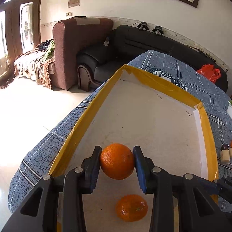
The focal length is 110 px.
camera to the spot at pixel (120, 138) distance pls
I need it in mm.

About 164 mm from the camera.

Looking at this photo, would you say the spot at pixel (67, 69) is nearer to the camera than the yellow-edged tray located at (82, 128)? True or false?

False

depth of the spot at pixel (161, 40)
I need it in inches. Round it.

It's roughly 43 in from the lens.

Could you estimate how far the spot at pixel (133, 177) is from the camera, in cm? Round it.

13 cm, roughly.

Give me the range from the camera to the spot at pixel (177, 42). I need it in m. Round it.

Depth: 1.07 m.

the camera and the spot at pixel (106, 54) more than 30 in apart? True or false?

True

